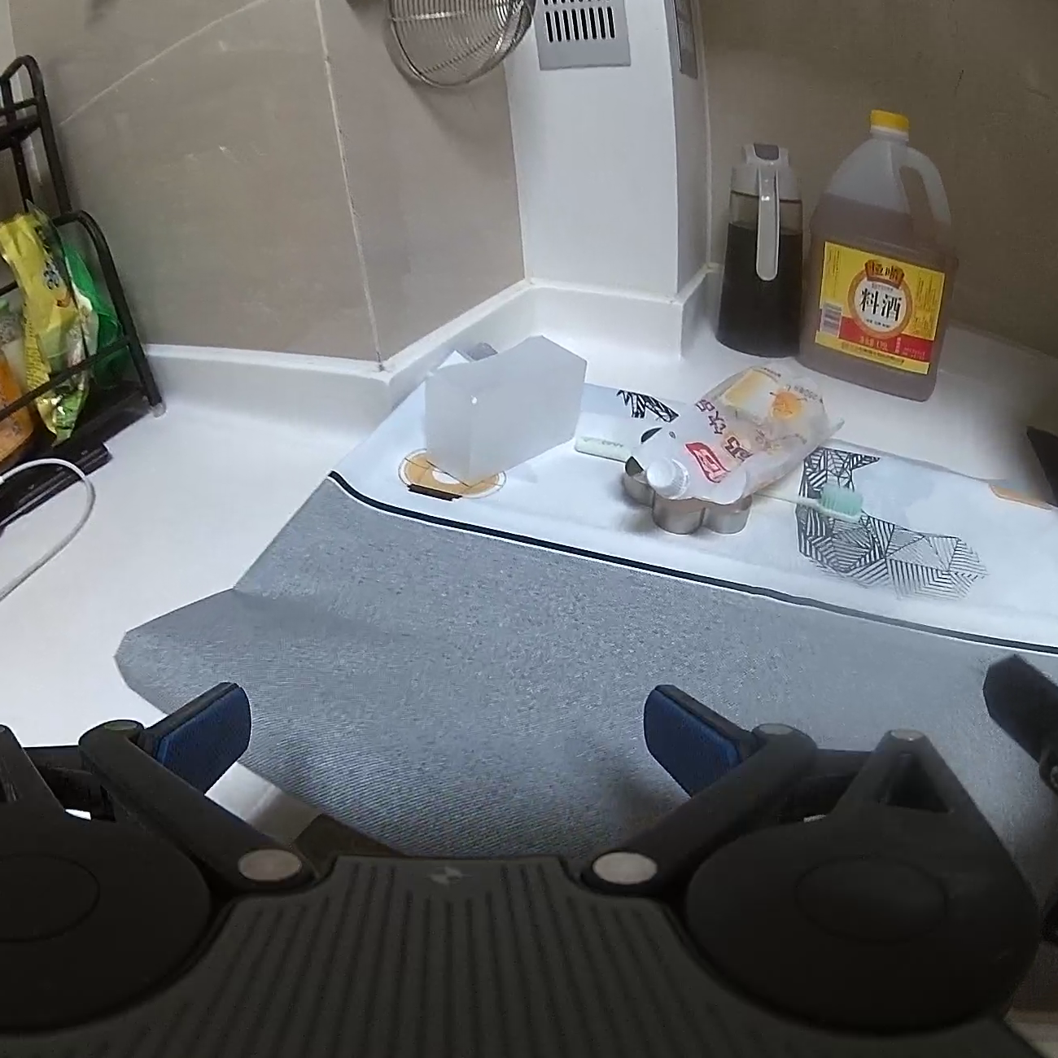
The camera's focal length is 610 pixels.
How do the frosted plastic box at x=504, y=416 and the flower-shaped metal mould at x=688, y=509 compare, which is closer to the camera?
the flower-shaped metal mould

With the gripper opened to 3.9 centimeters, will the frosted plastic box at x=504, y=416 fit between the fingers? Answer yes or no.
no

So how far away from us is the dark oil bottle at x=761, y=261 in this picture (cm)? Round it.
43 centimeters

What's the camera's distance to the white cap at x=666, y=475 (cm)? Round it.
29 centimeters

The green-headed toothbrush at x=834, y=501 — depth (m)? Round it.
0.31 meters

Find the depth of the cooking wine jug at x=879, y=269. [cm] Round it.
37 centimeters

